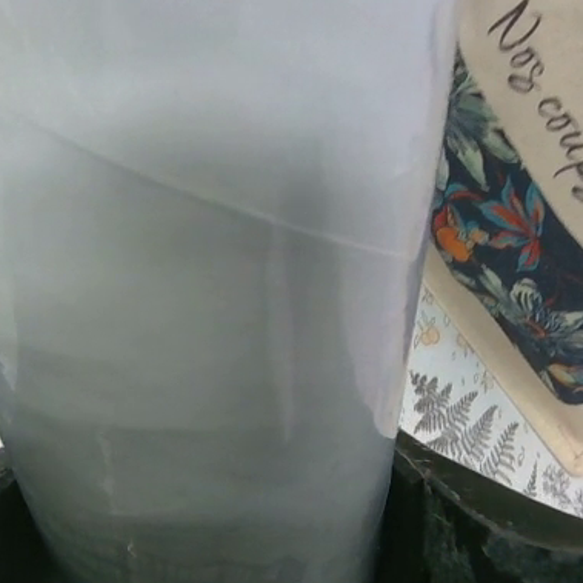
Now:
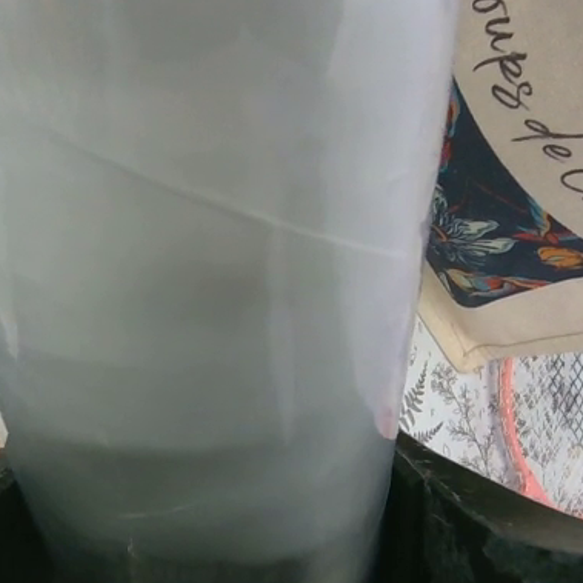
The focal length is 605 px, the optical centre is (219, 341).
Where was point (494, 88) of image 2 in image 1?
[574, 190]
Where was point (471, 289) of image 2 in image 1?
[575, 385]
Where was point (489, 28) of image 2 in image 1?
[563, 142]
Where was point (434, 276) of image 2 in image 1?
[534, 375]
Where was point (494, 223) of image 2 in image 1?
out of view
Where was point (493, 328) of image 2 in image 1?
out of view
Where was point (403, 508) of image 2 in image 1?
on the gripper
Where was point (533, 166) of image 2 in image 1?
out of view
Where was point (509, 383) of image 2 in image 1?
out of view
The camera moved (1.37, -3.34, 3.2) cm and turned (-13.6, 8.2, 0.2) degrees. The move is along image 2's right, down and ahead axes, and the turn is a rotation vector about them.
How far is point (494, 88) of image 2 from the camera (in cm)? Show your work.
In image 1: (574, 190)
Lens distortion: small
Corrected for the turn = (574, 190) rotated by (13.6, -8.2, -0.2) degrees = (490, 41)
Disparity in y = 41 - 88 = -47 px
Pixels from centre = 41 - 341 = -300 px
Depth = (focal length · move down - pixels from centre · move ahead) / disparity = (605 · (-3.34) - (-300) · 3.2) / (-47) = (-2020.7 - (-960)) / (-47) = -1060.7 / (-47) = 22.6 cm
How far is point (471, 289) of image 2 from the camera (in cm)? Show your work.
In image 1: (575, 385)
Lens distortion: small
Corrected for the turn = (575, 385) rotated by (13.6, -8.2, -0.2) degrees = (470, 241)
Disparity in y = 241 - 289 = -48 px
Pixels from centre = 241 - 341 = -100 px
Depth = (focal length · move down - pixels from centre · move ahead) / disparity = (605 · (-3.34) - (-100) · 3.2) / (-48) = (-2020.7 - (-320)) / (-48) = -1700.7 / (-48) = 35.4 cm
